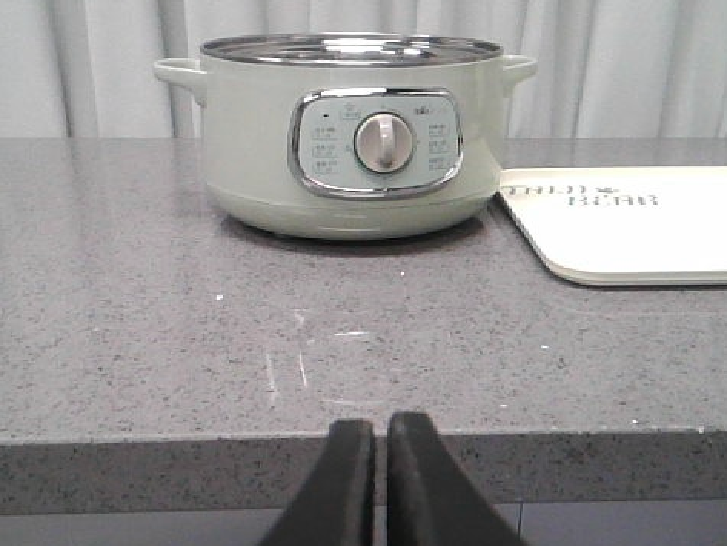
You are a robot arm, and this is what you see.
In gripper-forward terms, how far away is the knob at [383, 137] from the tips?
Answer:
Approx. 39.6 cm.
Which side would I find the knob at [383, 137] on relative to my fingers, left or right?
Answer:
Right.
